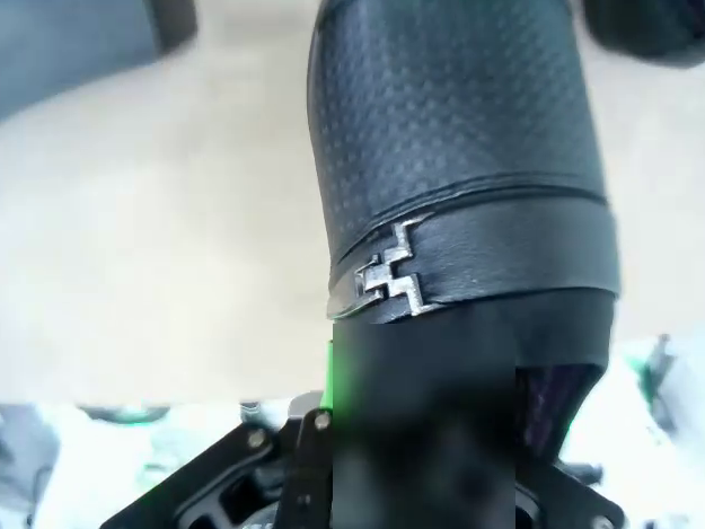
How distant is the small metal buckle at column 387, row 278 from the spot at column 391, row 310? approx. 0.8 centimetres
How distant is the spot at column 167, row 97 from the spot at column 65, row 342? approx. 24.7 centimetres
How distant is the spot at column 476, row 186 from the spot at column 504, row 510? approx. 7.2 centimetres
